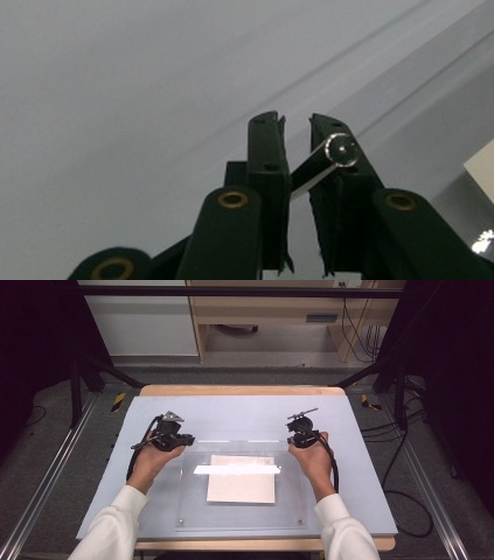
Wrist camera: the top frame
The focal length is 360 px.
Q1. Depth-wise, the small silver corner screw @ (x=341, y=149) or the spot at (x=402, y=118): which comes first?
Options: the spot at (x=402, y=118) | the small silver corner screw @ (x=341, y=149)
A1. the small silver corner screw @ (x=341, y=149)

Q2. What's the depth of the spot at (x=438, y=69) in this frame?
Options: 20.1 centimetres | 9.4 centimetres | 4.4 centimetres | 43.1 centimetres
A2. 20.1 centimetres

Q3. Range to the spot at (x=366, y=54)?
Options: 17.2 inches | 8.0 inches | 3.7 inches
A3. 8.0 inches

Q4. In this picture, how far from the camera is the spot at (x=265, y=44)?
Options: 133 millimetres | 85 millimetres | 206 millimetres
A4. 206 millimetres

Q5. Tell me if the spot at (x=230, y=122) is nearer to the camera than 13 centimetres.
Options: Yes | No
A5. No

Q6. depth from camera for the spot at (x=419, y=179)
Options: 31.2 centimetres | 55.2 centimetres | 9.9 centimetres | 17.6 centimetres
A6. 17.6 centimetres

